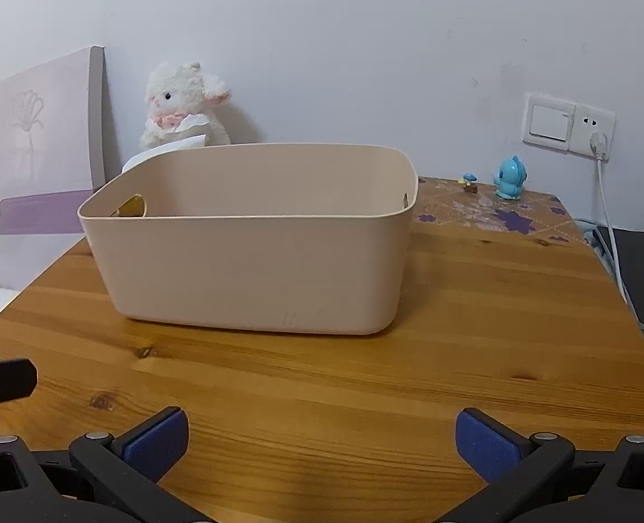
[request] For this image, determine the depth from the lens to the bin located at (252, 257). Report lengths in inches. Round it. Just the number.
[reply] 12
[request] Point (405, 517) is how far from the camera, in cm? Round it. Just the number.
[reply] 21
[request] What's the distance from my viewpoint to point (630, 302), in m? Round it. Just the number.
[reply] 0.46
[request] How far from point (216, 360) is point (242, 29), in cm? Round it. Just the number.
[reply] 58
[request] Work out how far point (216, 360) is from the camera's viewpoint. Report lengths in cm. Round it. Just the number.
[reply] 33
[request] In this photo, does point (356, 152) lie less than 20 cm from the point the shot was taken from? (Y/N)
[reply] N
